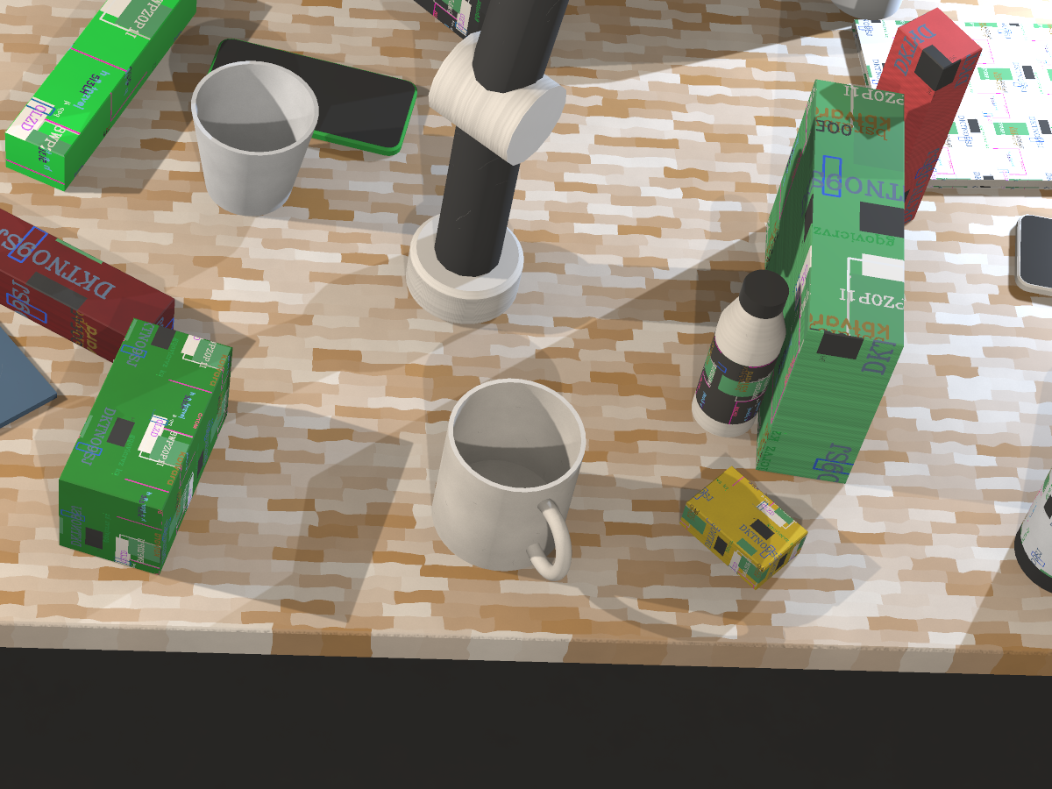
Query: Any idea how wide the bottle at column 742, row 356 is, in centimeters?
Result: 4 centimetres
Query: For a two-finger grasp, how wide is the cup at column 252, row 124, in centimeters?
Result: 8 centimetres
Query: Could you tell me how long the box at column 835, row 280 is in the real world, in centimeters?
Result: 27 centimetres
